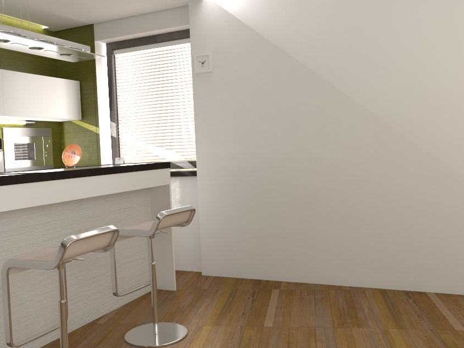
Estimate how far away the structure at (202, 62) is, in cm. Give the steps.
Endpoints: (203, 54), (203, 72)
Real size ~ 17.6 cm
Size in the image = 72 - 54 = 18 px
Focal length ~ 490 px
Distance from the camera = focal length * real size / size in the image = 490 * 17.6 / 18 = 479.1 cm
